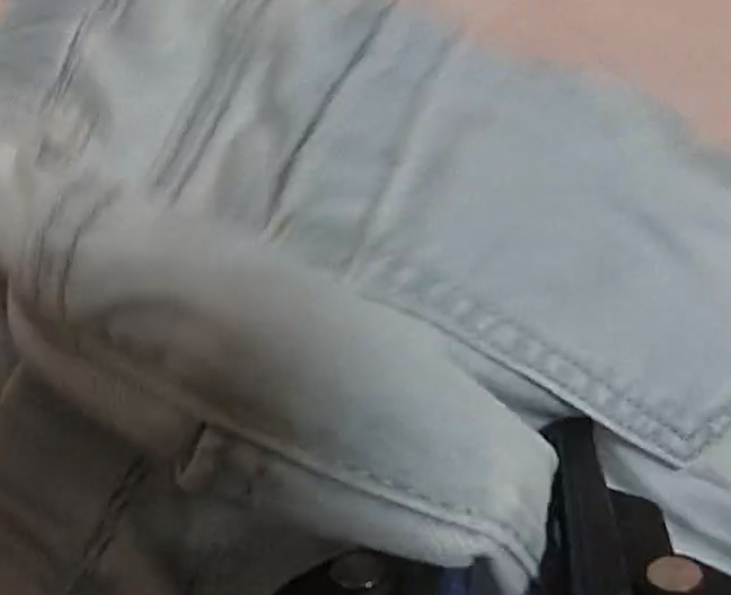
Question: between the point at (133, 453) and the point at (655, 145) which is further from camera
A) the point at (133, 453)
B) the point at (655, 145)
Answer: B) the point at (655, 145)

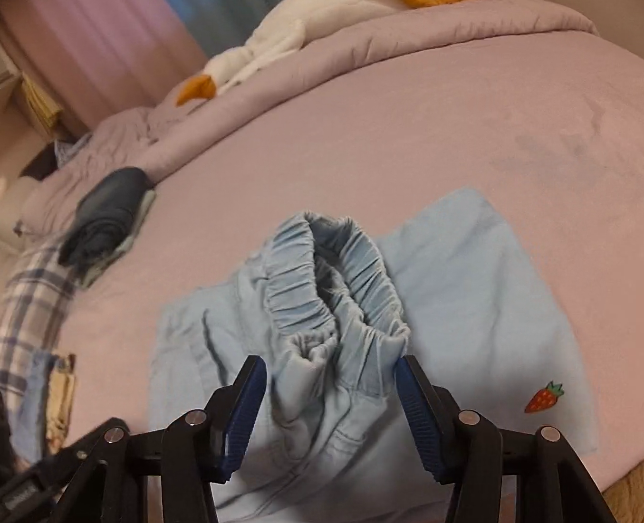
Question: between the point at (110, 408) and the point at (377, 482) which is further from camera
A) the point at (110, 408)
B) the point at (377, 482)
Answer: A) the point at (110, 408)

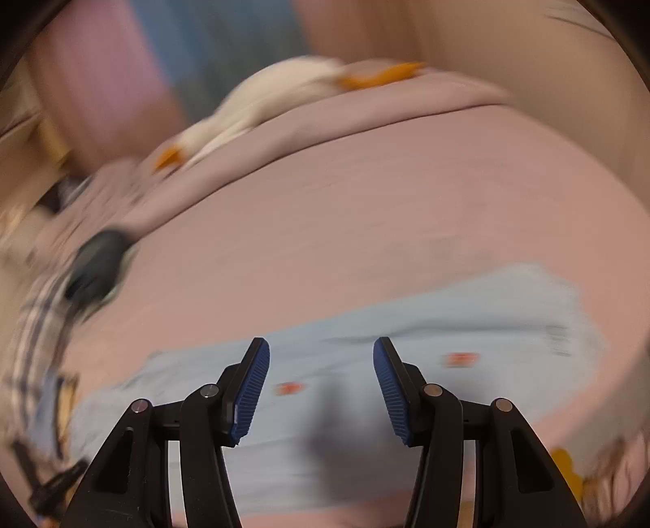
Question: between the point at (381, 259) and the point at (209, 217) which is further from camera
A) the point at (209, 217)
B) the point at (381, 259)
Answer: A) the point at (209, 217)

